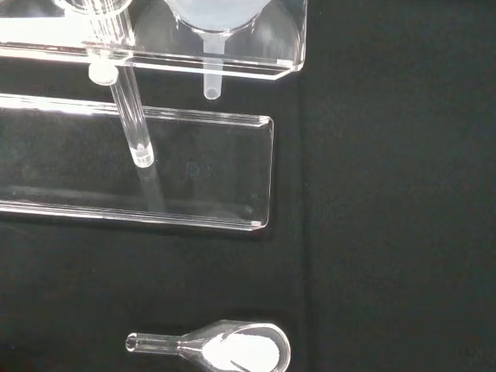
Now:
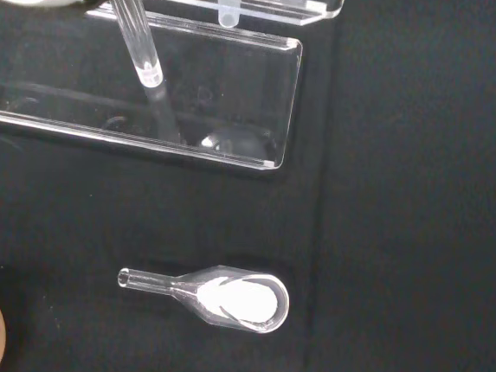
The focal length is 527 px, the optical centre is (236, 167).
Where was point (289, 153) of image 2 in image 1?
[273, 213]
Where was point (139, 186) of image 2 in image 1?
[139, 256]
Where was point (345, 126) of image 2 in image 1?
[319, 185]
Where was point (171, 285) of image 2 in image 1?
[178, 345]
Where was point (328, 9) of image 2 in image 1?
[294, 64]
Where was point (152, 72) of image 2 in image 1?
[145, 152]
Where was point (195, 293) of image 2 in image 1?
[201, 349]
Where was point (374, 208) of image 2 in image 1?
[355, 254]
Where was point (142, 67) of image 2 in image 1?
[136, 147]
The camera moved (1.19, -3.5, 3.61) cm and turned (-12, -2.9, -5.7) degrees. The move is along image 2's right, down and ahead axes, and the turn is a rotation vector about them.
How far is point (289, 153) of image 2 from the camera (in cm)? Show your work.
Match in image 1: (273, 213)
Lens distortion: small
Without the rotation = (273, 213) rotated by (12, 2.9, 5.7) degrees = (301, 107)
Parallax in y = 107 − 153 = -46 px
Pixels from centre = 107 − 167 = -60 px
Depth = (focal length × move down − pixels from centre × move ahead) / parallax = (527 × (-3.5) − (-60) × 3.61) / (-46) = (-1844.5 − (-216.6)) / (-46) = -1627.9 / (-46) = 35.4 cm
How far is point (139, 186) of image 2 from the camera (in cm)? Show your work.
Match in image 1: (139, 256)
Lens distortion: small
Without the rotation = (139, 256) rotated by (12, 2.9, 5.7) degrees = (165, 136)
Parallax in y = 136 − 186 = -50 px
Pixels from centre = 136 − 167 = -31 px
Depth = (focal length × move down − pixels from centre × move ahead) / parallax = (527 × (-3.5) − (-31) × 3.61) / (-50) = (-1844.5 − (-111.91)) / (-50) = -1732.59 / (-50) = 34.7 cm
